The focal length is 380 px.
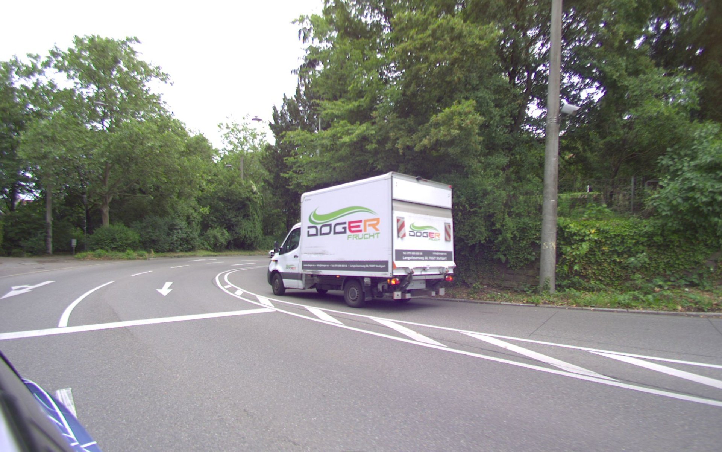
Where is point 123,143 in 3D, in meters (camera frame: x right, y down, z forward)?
(-14.95, -5.08, 24.17)

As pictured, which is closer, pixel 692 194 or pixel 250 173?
pixel 692 194

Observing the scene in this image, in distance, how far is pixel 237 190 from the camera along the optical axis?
43.6m

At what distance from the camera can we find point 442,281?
8.04 meters

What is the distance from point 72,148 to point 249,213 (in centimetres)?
2183

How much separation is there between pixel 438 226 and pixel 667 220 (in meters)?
5.21

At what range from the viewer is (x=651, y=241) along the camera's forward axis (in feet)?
29.1

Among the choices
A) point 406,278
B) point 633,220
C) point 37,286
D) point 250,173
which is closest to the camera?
point 406,278

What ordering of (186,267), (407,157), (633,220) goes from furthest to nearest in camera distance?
(186,267) > (407,157) > (633,220)

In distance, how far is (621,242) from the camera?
360 inches

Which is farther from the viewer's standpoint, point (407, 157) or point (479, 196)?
point (407, 157)

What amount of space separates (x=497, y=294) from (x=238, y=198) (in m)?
36.8

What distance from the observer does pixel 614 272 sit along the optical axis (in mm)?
9204

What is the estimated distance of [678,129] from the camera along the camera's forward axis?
9042 mm

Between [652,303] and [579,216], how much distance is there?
3.52m

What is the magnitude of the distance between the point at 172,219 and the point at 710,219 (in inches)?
1394

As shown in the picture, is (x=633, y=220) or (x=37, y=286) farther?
(x=37, y=286)

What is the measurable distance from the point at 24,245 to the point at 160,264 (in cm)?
896

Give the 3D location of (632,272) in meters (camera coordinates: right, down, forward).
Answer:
(6.66, 1.11, 9.03)

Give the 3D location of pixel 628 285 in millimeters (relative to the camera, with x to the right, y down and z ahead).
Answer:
(6591, 1415, 9043)

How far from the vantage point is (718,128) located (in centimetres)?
866

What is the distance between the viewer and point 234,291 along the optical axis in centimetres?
1401

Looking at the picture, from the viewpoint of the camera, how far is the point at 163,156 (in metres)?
30.5
